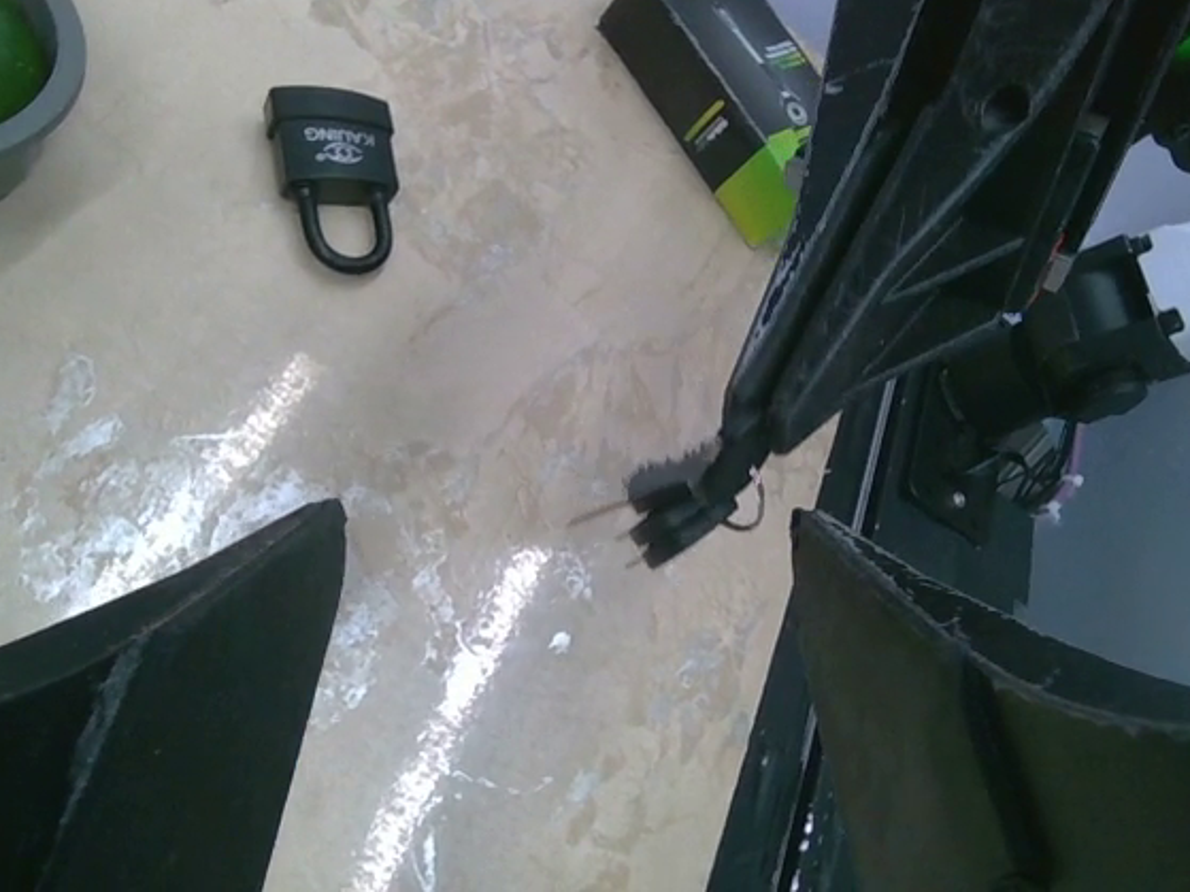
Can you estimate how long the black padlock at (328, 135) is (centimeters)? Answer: Estimated 9 centimeters.
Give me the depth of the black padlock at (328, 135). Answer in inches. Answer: The depth is 15 inches.
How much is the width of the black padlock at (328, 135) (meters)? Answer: roughly 0.05 meters
